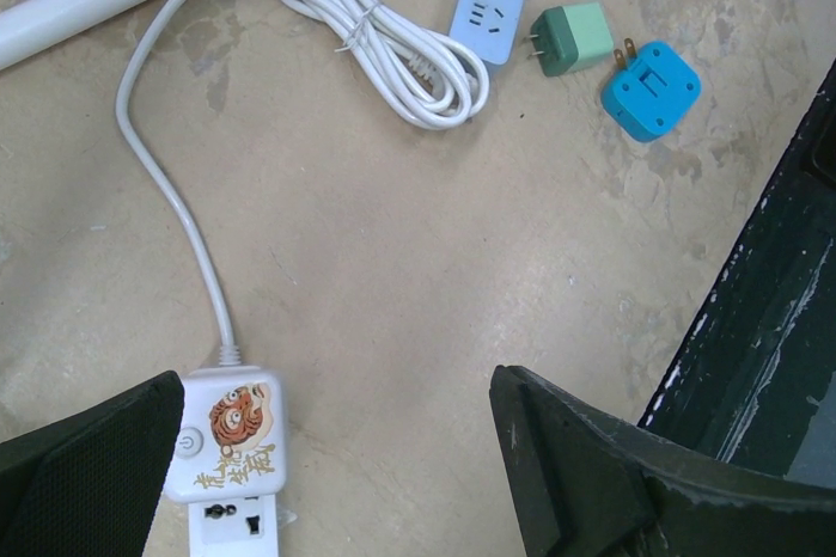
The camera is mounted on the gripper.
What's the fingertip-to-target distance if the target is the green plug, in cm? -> 32.6 centimetres
